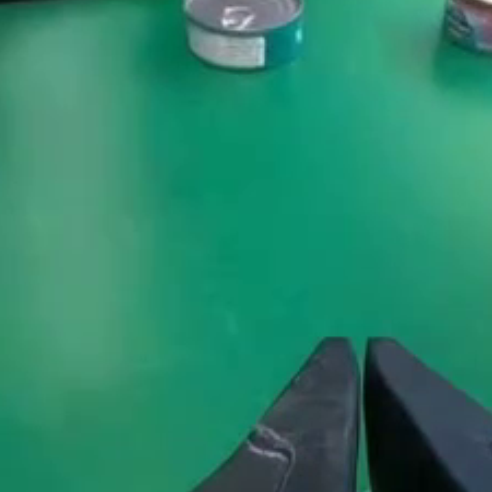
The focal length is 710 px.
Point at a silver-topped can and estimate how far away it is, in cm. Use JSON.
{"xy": [243, 9], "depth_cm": 50.5}
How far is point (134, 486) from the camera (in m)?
0.281
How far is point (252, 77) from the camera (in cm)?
50.0
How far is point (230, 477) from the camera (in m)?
0.065
